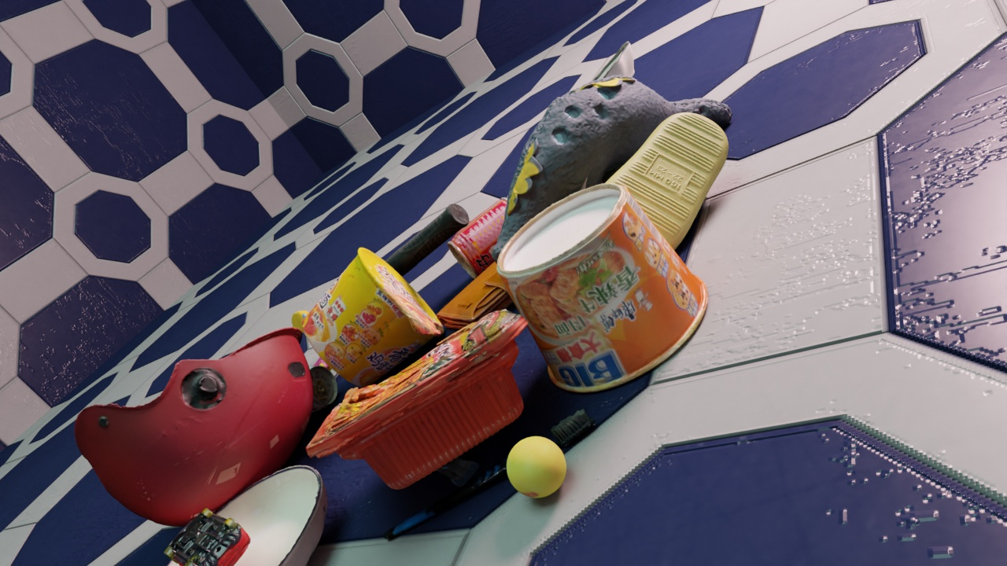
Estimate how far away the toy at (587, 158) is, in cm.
79.9
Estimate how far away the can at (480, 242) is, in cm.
91.9
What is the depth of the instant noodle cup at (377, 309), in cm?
82.8
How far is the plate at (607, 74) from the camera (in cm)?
96.3
